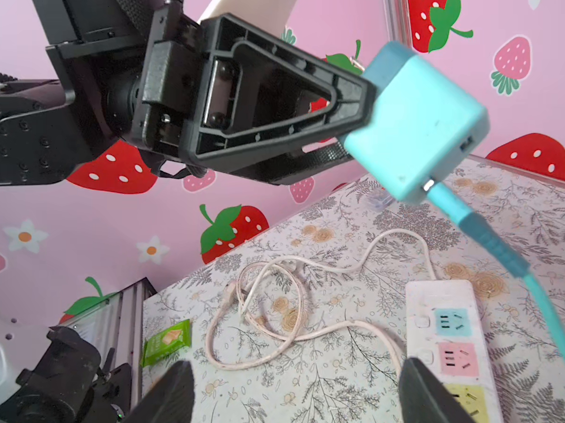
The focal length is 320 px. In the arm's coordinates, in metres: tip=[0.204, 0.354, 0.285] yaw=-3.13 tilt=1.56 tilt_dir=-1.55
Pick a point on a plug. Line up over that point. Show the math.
Plug: at (429, 122)
Going straight down, the gripper lands: below the image
Offset right in the image ≈ 0.061 m
Offset up in the image ≈ 0.045 m
Image right, in the arm's axes = (cos(yaw), sin(yaw)) = (cos(-3.13), sin(-3.13)) = (-1.000, -0.012)
Image up, in the arm's axes = (-sin(yaw), cos(yaw)) = (0.012, -1.000)
Move = offset right * image right + offset up * image up = 0.061 * (-1.000, -0.012) + 0.045 * (0.012, -1.000) = (-0.060, -0.046) m
Target = tip + move = (0.204, 0.354) + (-0.060, -0.046) = (0.144, 0.308) m
Distance to move = sqrt((-0.060)^2 + (-0.046)^2) = 0.076 m
Lined up to begin with (within 0.02 m)? 0.076 >= 0.02, so no
